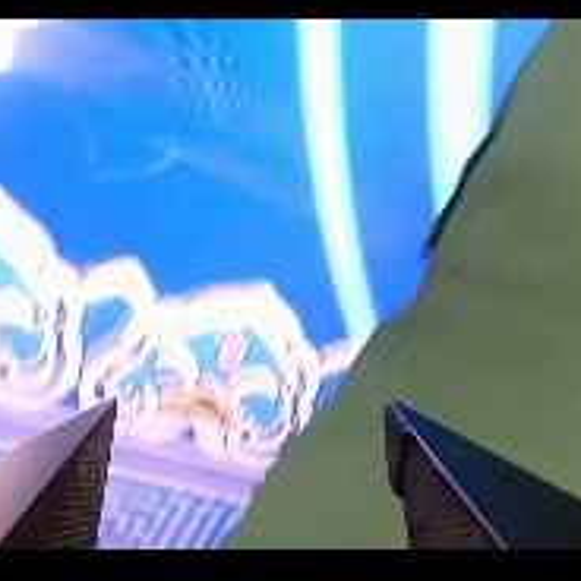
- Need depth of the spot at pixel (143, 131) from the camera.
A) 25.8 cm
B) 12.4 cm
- A
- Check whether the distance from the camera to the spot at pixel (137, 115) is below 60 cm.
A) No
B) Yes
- B
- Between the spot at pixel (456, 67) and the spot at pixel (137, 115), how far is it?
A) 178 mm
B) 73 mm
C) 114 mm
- C
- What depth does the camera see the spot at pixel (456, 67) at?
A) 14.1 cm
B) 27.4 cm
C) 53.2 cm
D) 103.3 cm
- B
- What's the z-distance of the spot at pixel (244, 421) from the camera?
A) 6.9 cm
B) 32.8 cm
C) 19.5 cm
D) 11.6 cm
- B
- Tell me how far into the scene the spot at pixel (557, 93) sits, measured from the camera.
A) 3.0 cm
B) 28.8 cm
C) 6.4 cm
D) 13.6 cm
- B
